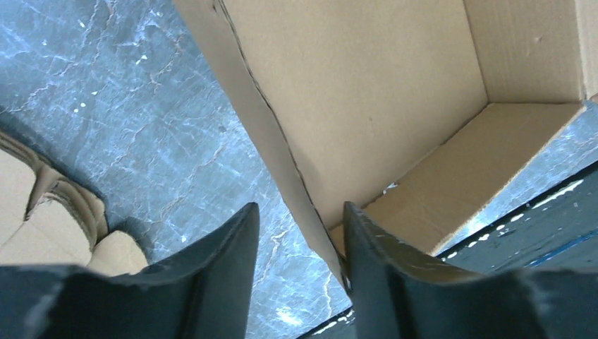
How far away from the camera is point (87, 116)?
8.99 inches

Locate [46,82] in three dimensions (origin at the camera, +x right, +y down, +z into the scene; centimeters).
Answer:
(-18.7, -6.3, 21.9)

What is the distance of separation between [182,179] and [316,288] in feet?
0.532

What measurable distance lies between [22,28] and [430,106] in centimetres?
28.7

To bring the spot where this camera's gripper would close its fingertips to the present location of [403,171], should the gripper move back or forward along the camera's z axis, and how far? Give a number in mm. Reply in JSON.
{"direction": "forward", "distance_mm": 76}

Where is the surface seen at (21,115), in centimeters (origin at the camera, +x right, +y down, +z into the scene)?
(-21.1, -4.1, 22.6)

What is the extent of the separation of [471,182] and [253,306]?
0.756 ft

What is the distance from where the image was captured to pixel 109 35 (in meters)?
0.209

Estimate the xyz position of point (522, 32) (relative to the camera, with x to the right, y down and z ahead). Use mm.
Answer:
(135, -85, 186)

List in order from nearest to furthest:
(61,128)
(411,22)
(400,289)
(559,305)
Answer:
1. (559,305)
2. (400,289)
3. (411,22)
4. (61,128)

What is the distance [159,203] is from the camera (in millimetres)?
257

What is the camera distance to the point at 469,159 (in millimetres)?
203

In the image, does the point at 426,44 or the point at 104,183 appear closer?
the point at 426,44

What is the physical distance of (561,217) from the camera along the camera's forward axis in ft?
0.914

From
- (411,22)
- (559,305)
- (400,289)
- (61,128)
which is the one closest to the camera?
(559,305)

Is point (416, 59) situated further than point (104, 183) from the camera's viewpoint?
No

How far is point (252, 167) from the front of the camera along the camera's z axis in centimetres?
24.9

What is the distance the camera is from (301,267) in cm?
28.7

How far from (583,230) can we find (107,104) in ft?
1.401

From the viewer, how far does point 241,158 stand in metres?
0.246

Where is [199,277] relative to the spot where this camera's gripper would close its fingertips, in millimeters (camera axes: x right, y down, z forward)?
(-21, 5, -83)

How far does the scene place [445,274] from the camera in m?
0.066

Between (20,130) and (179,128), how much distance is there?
12.0 centimetres

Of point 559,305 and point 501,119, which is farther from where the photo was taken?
point 501,119

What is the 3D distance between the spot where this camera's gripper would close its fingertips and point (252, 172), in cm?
11.0

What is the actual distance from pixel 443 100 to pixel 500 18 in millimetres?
59

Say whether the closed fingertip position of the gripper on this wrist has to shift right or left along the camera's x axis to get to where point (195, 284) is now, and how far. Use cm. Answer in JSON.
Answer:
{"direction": "left", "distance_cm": 2.0}
